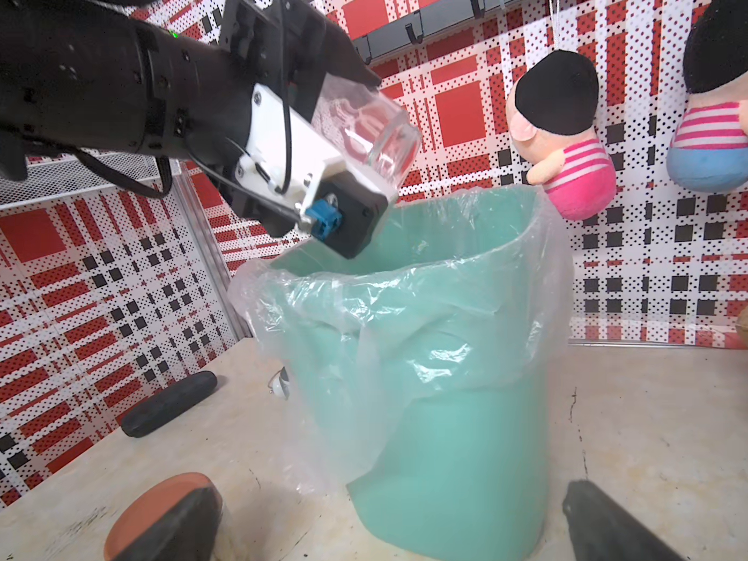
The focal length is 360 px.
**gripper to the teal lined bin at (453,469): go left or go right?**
right

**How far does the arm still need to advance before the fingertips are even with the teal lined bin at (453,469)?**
11.7 centimetres

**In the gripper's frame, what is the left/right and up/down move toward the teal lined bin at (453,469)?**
4.5 centimetres right, 11.6 centimetres down

